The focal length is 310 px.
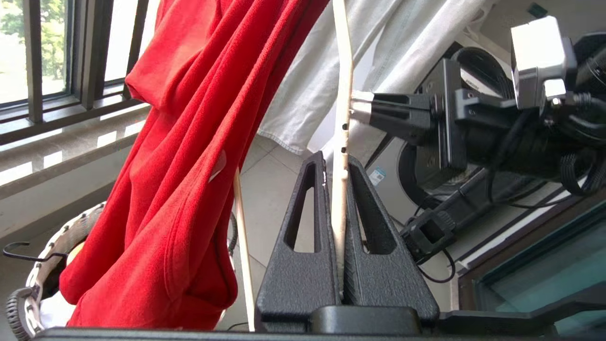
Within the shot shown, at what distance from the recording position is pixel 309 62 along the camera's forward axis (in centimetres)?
115.4

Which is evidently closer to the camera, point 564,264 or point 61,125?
point 61,125

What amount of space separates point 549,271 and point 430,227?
1.364 meters

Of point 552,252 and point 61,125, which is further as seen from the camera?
point 552,252

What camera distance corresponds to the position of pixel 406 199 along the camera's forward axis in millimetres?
1708

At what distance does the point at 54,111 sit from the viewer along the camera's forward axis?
0.830 meters

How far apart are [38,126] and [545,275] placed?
2102 mm

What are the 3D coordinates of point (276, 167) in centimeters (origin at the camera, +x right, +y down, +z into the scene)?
(-15.4, -4.8, 172.2)

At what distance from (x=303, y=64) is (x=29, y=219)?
98.5 cm

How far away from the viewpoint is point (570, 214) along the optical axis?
1.382 metres

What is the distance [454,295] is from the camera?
1.625 meters

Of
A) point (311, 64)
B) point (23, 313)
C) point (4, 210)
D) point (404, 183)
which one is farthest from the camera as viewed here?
point (404, 183)

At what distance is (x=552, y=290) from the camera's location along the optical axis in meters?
1.464

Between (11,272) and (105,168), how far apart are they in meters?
0.359

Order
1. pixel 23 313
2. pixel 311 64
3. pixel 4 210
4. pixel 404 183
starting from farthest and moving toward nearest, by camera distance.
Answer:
pixel 404 183, pixel 311 64, pixel 4 210, pixel 23 313

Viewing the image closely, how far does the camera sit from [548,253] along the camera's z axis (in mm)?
1500

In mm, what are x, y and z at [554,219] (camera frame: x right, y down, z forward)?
(1177, 202, 1429)

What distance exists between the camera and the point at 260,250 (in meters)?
1.262

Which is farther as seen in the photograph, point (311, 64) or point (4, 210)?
point (311, 64)

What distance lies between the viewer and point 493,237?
1.652 metres

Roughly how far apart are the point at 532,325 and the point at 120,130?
1099 mm

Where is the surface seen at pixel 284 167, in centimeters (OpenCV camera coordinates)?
(-11.4, -4.6, 175.1)

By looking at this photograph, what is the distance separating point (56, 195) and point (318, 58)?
0.936 metres
